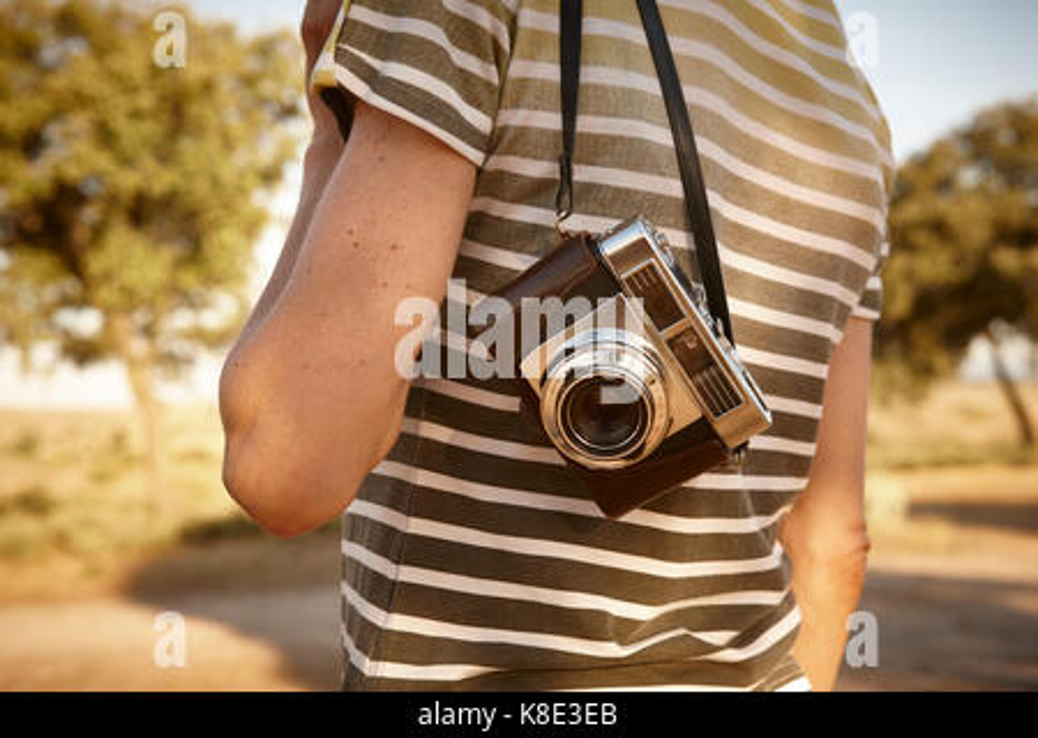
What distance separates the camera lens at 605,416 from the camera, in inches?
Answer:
~22.5 inches
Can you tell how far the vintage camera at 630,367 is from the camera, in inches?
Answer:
~22.0 inches
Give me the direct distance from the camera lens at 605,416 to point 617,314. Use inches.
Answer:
~1.9 inches
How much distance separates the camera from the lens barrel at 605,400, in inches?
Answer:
~22.2 inches
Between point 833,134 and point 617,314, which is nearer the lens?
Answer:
point 617,314
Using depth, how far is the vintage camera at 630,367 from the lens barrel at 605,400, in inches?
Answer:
~0.7 inches
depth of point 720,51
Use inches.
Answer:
~24.0 inches
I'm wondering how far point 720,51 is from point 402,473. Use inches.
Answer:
~10.2 inches
